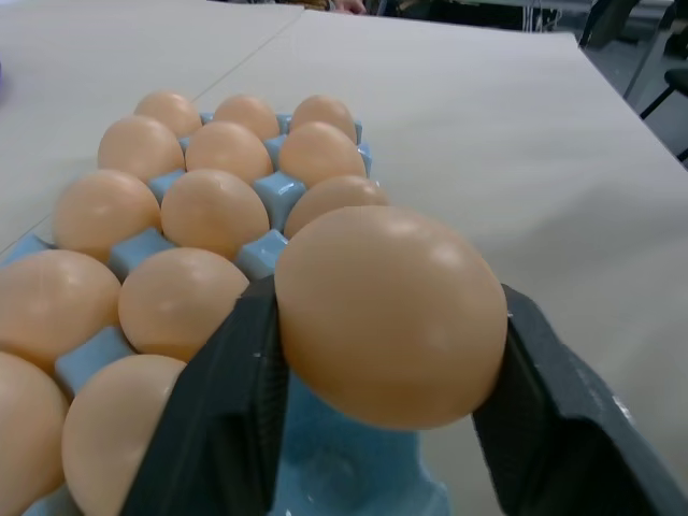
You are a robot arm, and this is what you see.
Question: Find the distance between the spot at pixel (x=166, y=261) and the camera. (in mm) Tell me briefly.
Answer: 133 millimeters or so.

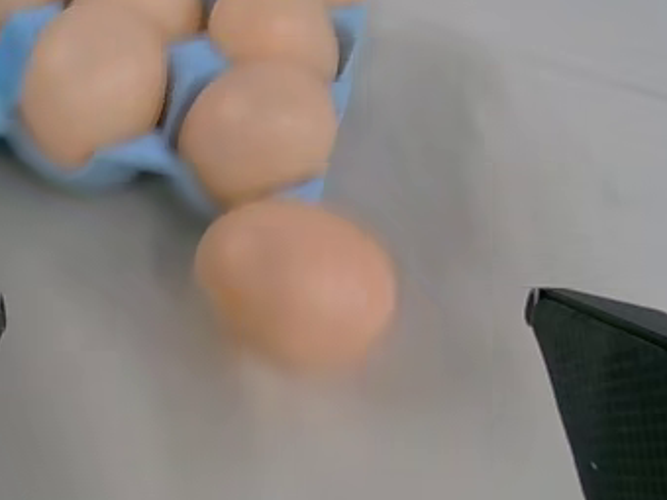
Question: Find the distance between the spot at pixel (x=261, y=242) and the camera. (in mm) Tell me briefly.
Answer: 188 millimeters or so.

